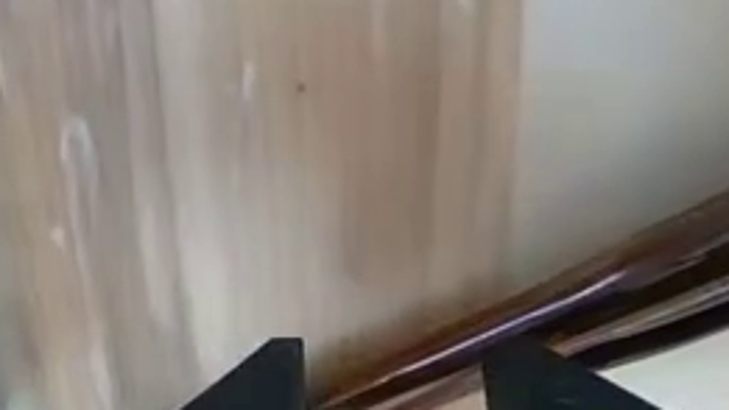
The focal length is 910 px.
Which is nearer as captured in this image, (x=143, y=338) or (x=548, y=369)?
(x=548, y=369)

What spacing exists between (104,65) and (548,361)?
0.06 metres

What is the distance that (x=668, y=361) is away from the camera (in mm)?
116

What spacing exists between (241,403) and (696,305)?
5.5 centimetres

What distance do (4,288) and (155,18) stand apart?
0.159ft

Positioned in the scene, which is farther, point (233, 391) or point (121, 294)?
point (121, 294)

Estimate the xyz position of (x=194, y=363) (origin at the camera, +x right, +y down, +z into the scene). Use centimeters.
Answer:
(-2.5, 2.3, 12.9)

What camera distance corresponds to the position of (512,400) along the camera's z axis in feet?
0.33

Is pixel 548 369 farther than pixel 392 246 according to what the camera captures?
No

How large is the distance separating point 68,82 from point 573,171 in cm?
6.4

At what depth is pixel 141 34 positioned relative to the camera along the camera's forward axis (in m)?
0.11

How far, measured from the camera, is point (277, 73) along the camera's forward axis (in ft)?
0.36

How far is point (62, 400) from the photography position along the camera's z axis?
5.34 inches

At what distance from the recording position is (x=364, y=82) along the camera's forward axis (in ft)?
0.35

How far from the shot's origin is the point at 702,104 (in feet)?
0.34

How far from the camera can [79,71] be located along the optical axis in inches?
4.45

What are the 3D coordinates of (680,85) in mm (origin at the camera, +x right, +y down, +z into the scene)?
(35, -13, 102)

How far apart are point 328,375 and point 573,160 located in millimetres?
45

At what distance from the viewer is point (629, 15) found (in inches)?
3.94

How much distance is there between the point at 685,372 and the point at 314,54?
0.202 feet

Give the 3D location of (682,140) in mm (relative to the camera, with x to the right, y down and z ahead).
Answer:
(36, -7, 104)
